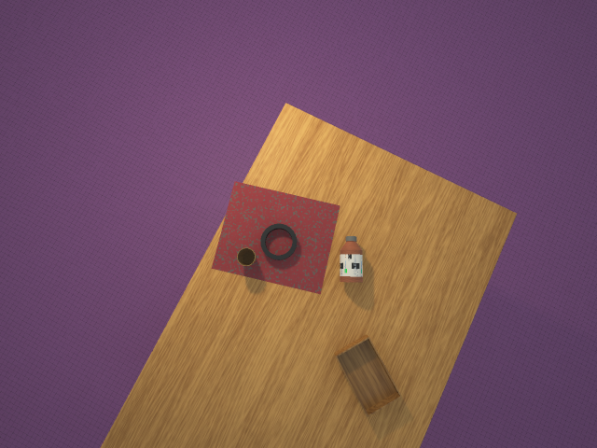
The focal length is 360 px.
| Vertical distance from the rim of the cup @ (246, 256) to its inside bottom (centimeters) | 5.4 cm |
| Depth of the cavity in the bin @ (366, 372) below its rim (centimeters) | 3.7 cm |
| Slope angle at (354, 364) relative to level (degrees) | 0° |
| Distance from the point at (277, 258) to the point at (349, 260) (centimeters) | 19.7 cm |
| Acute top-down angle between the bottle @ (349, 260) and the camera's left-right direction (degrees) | 89° |
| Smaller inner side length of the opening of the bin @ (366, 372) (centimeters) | 9.6 cm |
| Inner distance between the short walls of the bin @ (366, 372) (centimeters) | 16.5 cm |
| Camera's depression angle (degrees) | 82° |
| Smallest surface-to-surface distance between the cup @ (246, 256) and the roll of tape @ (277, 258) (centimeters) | 2.3 cm |
